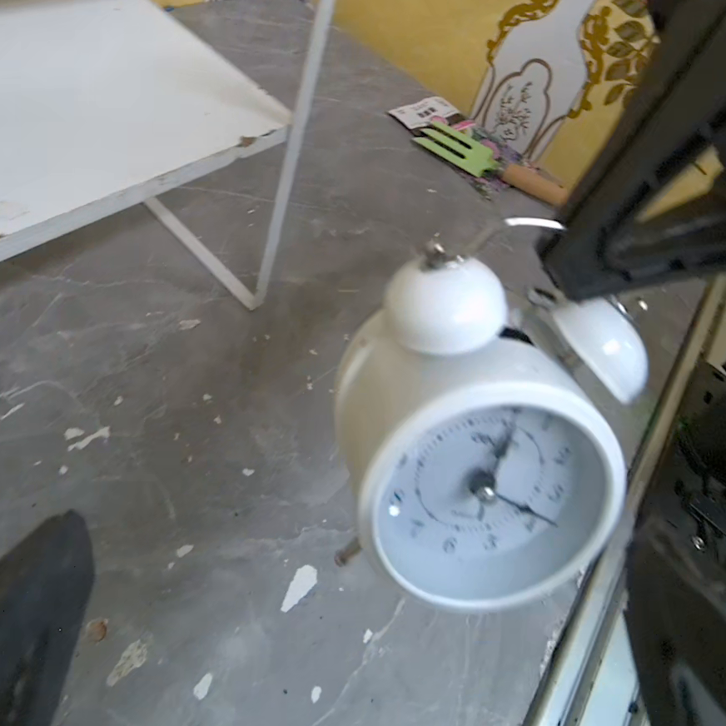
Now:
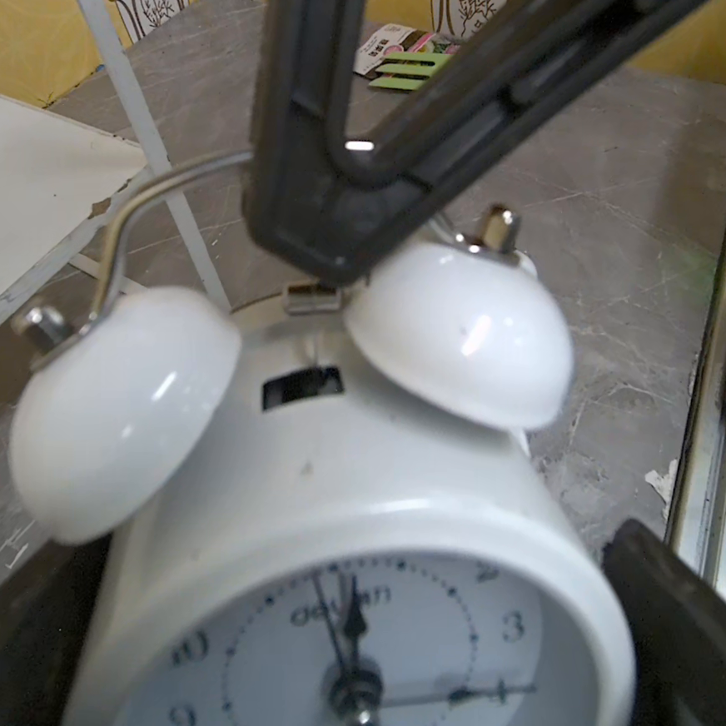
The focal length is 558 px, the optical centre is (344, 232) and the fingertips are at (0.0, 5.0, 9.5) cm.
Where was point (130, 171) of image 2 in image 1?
[273, 125]
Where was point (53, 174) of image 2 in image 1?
[205, 96]
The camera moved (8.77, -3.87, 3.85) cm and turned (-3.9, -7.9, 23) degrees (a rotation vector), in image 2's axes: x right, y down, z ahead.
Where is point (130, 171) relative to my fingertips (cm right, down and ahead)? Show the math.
In image 1: (273, 125)
Lens distortion: small
With the camera's turn undone = (273, 125) rotated by (3.9, 7.9, -23) degrees = (304, 109)
Shift in x = 304 − 130 = 174 px
Pixels from centre = 304 − 344 = -40 px
Depth = (focal length × move right − pixels from centre × move ahead) / shift = (558 × 8.77 − (-40) × 3.85) / 174 = (4893.66 − (-154)) / 174 = 5047.66 / 174 = 29.0 cm
Right of the camera ≈ -11.2 cm
Down from the camera ≈ -3.0 cm
Offset = (right, down, depth) − fingertips = (-11.2, -3.0, 29.0) − (0.0, 5.0, 9.5) = (-11.2, -8.0, 19.5) cm
Between the fingers? no
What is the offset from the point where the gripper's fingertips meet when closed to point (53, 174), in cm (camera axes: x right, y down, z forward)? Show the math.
In image 1: (205, 96)
Lens distortion: small
With the camera's turn undone = (205, 96) rotated by (3.9, 7.9, -23) degrees = (233, 110)
Shift in x = 233 − 53 = 180 px
Pixels from centre = 233 − 344 = -111 px
Depth = (focal length × move right − pixels from centre × move ahead) / shift = (558 × 8.77 − (-111) × 3.85) / 180 = (4893.66 − (-427.35)) / 180 = 5321.01 / 180 = 29.6 cm
Right of the camera ≈ -15.5 cm
Down from the camera ≈ -2.9 cm
Offset = (right, down, depth) − fingertips = (-15.5, -2.9, 29.6) − (0.0, 5.0, 9.5) = (-15.5, -7.9, 20.1) cm
Between the fingers? no
